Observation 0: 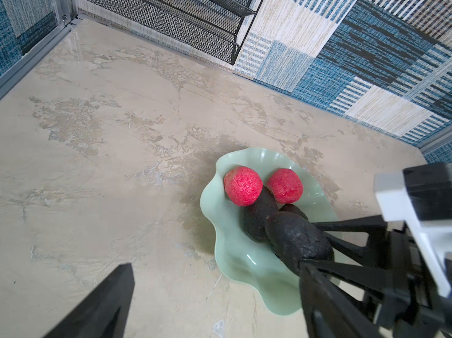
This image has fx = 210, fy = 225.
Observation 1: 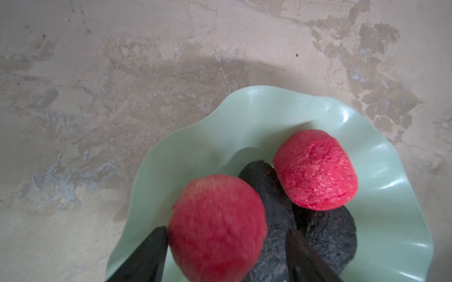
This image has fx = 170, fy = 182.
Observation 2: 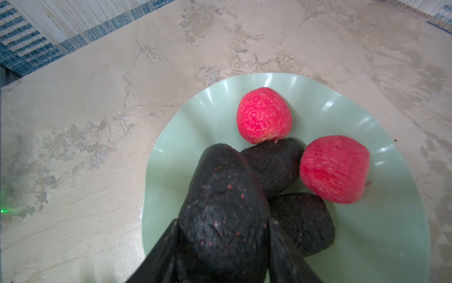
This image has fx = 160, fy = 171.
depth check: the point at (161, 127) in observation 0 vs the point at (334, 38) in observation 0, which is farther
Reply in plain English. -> Of the point at (161, 127) in observation 0 and the point at (334, 38) in observation 0, the one sitting further away is the point at (334, 38) in observation 0.
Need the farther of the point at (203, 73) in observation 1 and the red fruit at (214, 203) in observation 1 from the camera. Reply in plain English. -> Given the point at (203, 73) in observation 1 and the red fruit at (214, 203) in observation 1, the farther one from the lens is the point at (203, 73) in observation 1.
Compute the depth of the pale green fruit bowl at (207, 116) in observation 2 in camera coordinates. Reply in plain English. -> Looking through the camera, the pale green fruit bowl at (207, 116) in observation 2 is about 195 mm away.
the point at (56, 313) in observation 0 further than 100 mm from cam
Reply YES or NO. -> YES
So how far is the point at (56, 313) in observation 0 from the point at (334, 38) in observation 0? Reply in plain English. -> In the real scene, the point at (56, 313) in observation 0 and the point at (334, 38) in observation 0 are separated by 726 mm, point to point.
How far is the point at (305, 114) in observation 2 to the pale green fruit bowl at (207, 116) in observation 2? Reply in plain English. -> The distance from the point at (305, 114) in observation 2 to the pale green fruit bowl at (207, 116) in observation 2 is 113 mm.
